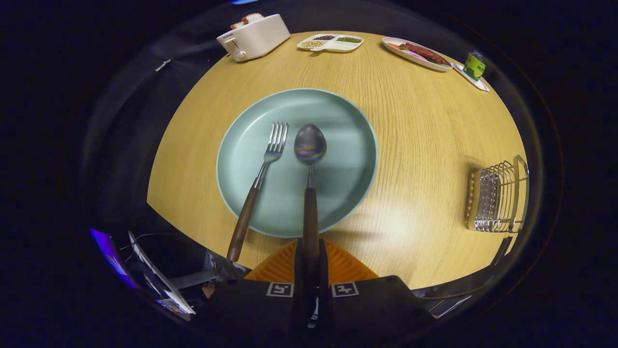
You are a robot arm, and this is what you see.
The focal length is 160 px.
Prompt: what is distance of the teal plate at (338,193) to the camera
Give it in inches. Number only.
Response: 7.1

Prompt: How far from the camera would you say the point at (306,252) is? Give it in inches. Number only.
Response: 4.4

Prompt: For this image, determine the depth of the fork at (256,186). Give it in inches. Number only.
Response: 7.2

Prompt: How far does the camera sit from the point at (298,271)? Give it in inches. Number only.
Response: 3.3

